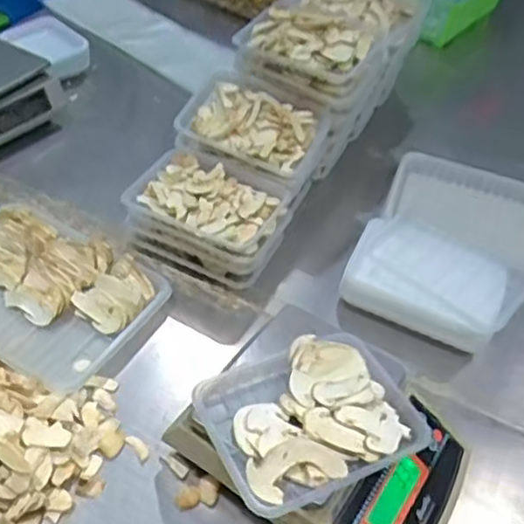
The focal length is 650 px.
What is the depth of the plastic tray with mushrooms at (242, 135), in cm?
88.7
